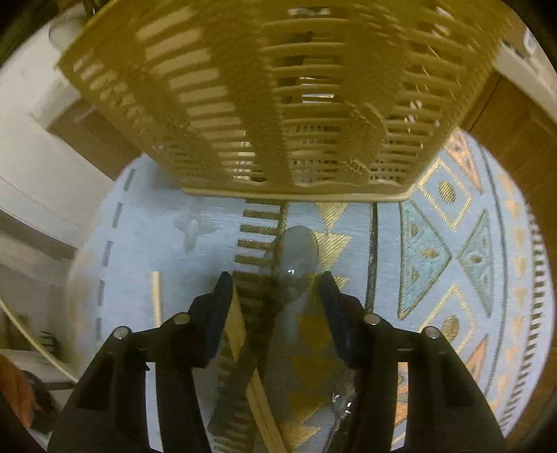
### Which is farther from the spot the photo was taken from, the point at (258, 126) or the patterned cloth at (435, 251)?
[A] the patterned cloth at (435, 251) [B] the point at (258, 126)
[A]

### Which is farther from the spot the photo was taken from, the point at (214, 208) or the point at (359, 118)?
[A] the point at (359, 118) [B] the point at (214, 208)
[B]

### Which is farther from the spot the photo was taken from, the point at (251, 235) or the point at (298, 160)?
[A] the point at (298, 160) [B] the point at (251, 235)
[B]

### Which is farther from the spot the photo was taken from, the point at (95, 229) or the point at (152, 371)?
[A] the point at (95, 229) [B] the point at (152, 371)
[A]

